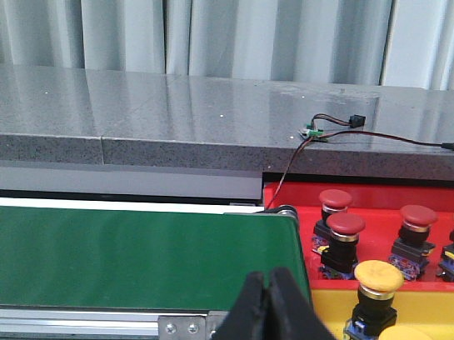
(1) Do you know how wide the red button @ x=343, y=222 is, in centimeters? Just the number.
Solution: 3.6
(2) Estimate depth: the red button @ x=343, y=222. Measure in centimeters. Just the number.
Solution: 40.4
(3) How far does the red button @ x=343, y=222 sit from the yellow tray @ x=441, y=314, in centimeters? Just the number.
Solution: 12.3
